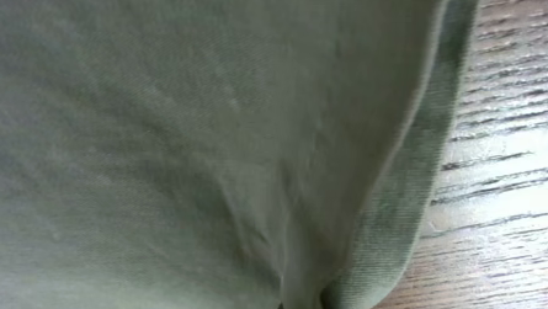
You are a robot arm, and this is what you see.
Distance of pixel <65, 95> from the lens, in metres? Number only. 0.083
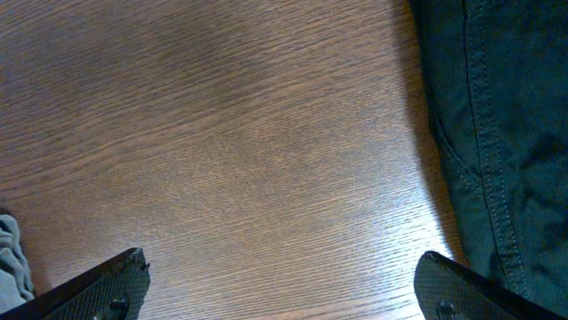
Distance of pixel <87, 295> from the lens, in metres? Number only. 0.066
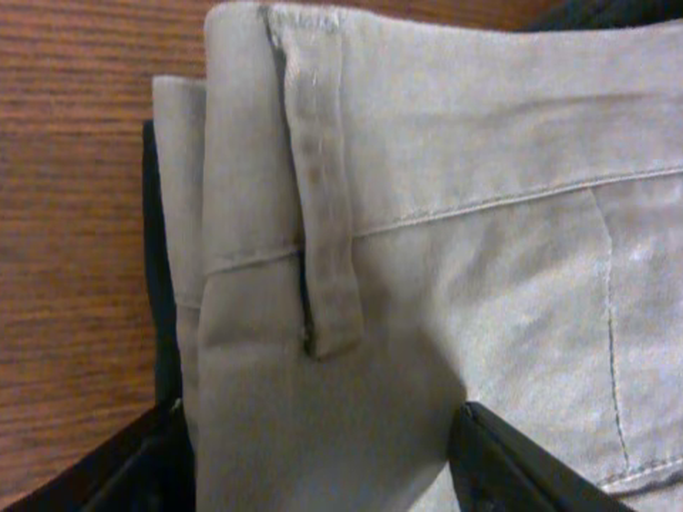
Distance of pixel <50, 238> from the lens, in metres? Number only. 0.090
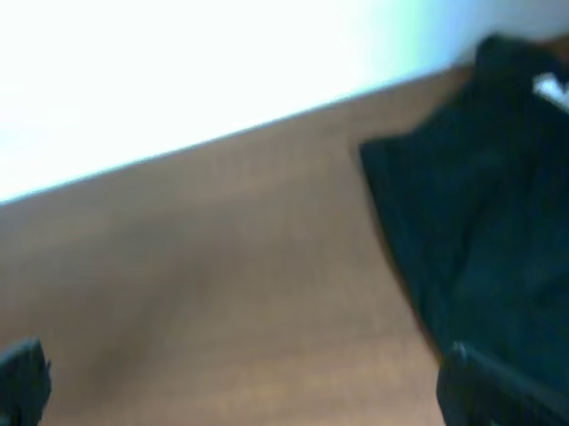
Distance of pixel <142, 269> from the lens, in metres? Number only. 0.573
